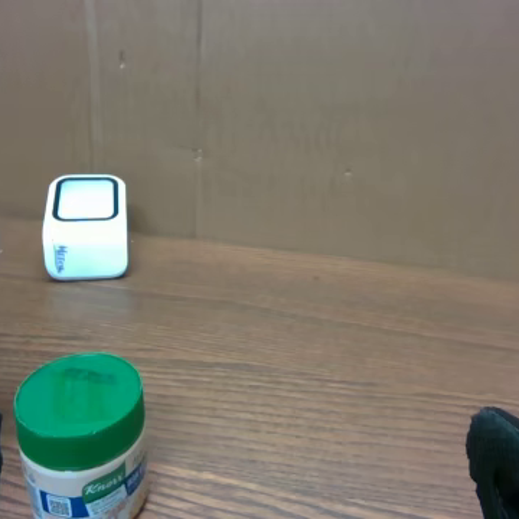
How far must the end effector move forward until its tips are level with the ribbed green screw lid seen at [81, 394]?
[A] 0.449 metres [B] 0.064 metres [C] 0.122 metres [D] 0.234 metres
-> C
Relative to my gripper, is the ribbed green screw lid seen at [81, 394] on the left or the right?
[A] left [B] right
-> A
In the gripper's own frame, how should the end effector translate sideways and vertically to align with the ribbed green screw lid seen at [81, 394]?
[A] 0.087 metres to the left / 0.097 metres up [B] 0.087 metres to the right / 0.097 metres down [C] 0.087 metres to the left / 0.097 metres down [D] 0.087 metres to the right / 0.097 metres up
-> C
